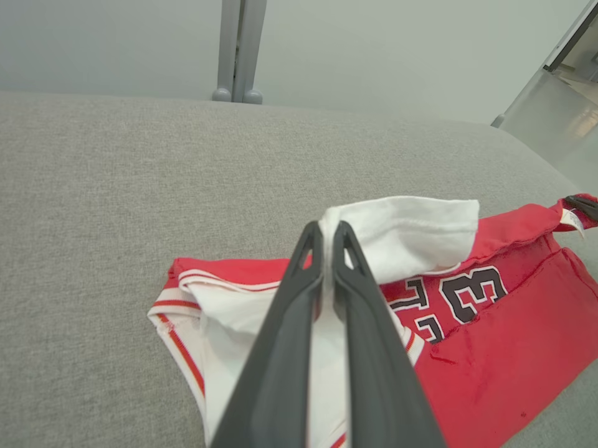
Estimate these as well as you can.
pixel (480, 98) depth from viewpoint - 0.949 m
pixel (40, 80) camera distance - 0.518 m
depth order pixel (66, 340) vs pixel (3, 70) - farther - Pixel (3, 70)
